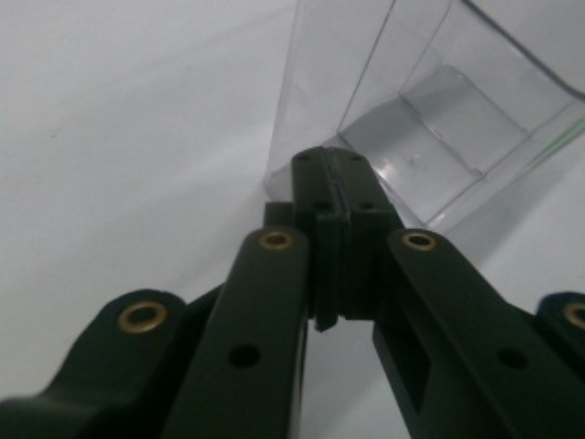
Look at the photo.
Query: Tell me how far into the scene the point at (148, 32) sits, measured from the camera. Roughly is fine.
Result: 18 centimeters
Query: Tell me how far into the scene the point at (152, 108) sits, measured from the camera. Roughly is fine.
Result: 16 centimeters
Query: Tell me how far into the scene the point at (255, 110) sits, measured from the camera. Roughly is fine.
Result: 17 centimeters
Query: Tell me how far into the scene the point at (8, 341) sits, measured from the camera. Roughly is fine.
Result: 12 centimeters
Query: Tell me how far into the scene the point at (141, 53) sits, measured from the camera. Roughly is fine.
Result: 17 centimeters
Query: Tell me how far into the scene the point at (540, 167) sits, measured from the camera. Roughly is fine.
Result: 18 centimeters
